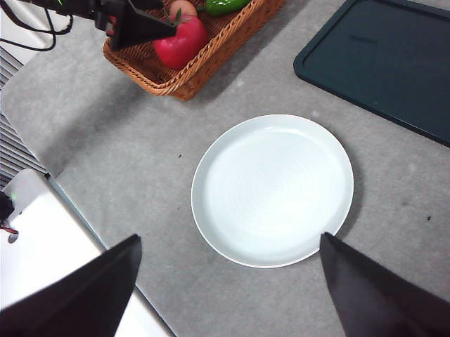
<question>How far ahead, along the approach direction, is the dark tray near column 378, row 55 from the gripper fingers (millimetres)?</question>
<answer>316 millimetres</answer>
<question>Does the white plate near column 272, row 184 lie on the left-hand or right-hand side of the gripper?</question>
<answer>right</answer>
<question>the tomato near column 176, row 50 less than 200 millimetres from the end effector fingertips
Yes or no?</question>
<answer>no</answer>
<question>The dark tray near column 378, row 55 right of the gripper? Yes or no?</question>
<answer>yes</answer>
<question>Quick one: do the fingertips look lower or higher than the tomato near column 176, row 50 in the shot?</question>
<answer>lower</answer>
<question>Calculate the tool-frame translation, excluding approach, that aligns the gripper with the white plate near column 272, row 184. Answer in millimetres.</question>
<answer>right 49 millimetres, then down 81 millimetres</answer>
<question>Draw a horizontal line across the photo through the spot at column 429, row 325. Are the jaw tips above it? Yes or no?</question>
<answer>yes</answer>
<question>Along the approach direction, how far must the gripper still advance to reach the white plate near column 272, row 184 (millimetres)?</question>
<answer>235 millimetres</answer>
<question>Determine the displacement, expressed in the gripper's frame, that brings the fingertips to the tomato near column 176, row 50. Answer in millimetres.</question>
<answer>left 76 millimetres, then up 64 millimetres, then forward 370 millimetres</answer>
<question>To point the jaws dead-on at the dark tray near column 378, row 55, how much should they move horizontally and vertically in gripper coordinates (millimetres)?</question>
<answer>right 184 millimetres, then up 59 millimetres</answer>
